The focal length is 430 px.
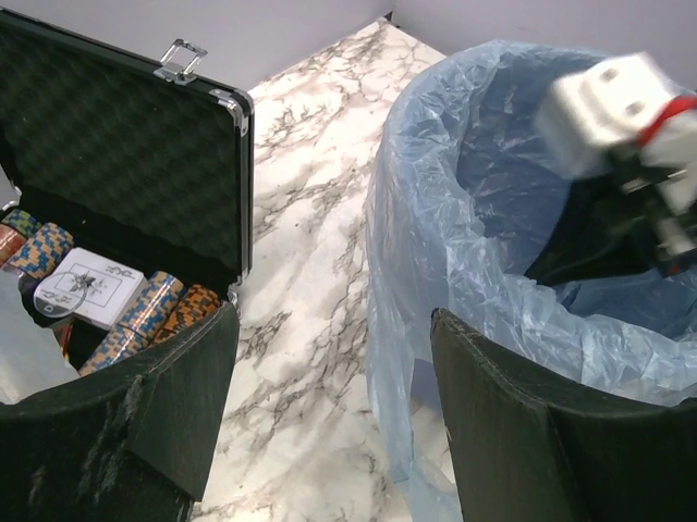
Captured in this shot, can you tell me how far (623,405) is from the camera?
0.072 meters

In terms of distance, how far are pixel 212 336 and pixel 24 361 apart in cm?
16.7

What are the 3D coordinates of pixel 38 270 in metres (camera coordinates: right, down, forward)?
(-0.332, 0.004, 0.447)

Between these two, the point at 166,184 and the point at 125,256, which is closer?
the point at 166,184

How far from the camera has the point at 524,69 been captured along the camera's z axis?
30.0 centimetres

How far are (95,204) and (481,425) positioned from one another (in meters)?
0.504

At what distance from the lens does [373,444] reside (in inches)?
16.56

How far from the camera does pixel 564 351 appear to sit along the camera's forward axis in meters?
0.189

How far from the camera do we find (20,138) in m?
0.441

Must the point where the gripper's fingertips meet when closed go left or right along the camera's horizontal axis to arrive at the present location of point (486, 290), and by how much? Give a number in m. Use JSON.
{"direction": "right", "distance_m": 0.069}

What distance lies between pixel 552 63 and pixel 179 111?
28.6 cm

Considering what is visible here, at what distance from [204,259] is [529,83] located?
35.1cm

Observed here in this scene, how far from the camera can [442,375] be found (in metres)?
0.137

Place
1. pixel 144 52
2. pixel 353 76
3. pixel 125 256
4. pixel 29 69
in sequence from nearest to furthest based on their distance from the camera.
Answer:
pixel 29 69 → pixel 125 256 → pixel 144 52 → pixel 353 76

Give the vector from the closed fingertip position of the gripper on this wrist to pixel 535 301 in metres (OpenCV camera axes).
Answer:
(0.091, -0.002, 0.047)

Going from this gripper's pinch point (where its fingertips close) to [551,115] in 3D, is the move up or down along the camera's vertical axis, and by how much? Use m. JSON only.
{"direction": "up", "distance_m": 0.086}

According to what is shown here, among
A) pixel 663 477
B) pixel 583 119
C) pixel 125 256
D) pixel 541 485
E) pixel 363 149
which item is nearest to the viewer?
pixel 663 477

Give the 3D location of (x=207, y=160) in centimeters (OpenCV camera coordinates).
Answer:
(-12.6, -9.2, 37.1)

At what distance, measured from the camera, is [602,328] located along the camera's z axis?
193 millimetres

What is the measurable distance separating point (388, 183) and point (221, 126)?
0.164 m

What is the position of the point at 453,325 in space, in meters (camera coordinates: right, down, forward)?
(0.030, 0.018, 0.127)

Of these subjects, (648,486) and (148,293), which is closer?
(648,486)

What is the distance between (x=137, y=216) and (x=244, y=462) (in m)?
0.280

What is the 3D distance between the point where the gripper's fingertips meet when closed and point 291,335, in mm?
334

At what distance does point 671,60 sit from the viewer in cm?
59.7

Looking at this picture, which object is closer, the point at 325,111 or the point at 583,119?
the point at 583,119

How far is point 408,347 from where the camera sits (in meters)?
0.241
